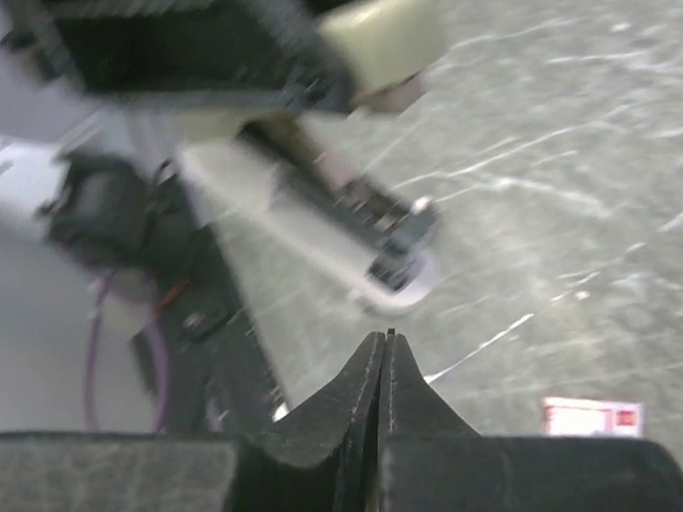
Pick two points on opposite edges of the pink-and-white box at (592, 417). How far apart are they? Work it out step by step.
Physical span: about 6.6 cm
Endpoints: (543, 416), (643, 419)
Apparent span = sqrt((643 - 543)^2 + (419 - 416)^2) = 100 px
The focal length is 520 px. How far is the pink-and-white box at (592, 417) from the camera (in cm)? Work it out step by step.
Distance from the camera = focal length * physical span / apparent span = 520 * 6.6 / 100 = 34.3 cm
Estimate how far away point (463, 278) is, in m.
0.435
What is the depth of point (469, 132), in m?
0.481
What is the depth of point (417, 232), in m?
0.167
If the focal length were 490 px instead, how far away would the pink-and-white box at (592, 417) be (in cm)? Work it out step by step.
Distance from the camera = focal length * physical span / apparent span = 490 * 6.6 / 100 = 32.3 cm
